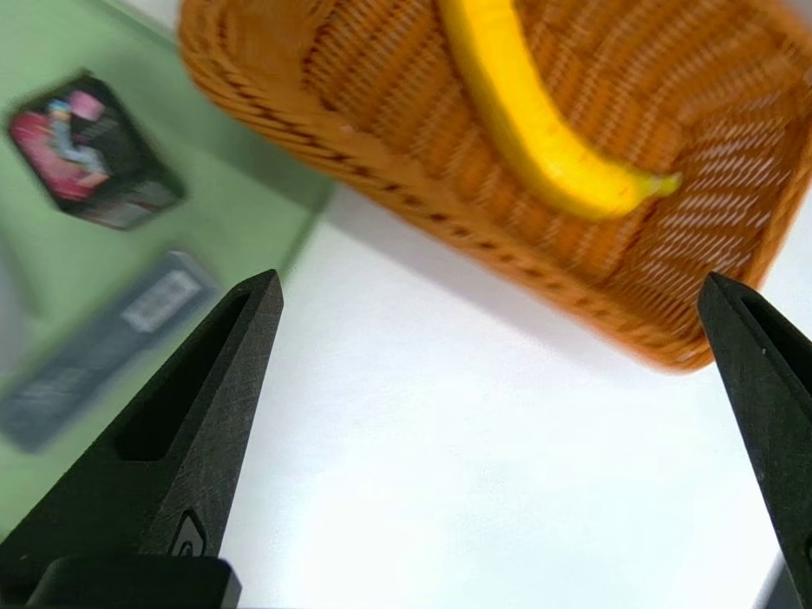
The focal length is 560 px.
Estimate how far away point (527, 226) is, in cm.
34.0
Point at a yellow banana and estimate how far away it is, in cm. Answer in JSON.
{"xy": [584, 183], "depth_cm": 31.4}
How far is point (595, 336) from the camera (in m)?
0.370
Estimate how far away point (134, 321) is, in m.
0.280
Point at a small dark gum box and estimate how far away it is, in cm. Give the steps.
Location: (106, 179)
Edge pixels: (47, 193), (135, 126)
Size in pixels = sqrt((135 - 47)**2 + (193 - 126)**2) = 111 px
True size ~ 4.1 cm
Depth = focal length * true size / size in pixels = 560 * 4.1 / 111 = 20.7 cm
